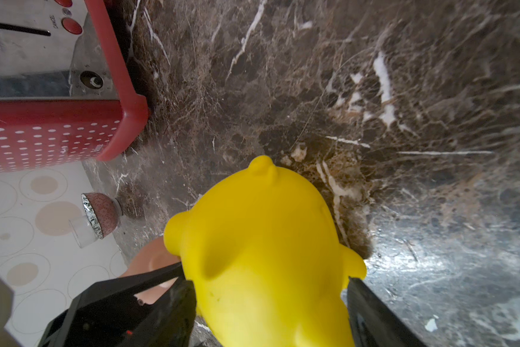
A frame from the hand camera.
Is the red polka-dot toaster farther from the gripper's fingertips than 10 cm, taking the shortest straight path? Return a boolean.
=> true
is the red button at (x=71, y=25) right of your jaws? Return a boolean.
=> false
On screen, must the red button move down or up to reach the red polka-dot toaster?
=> down
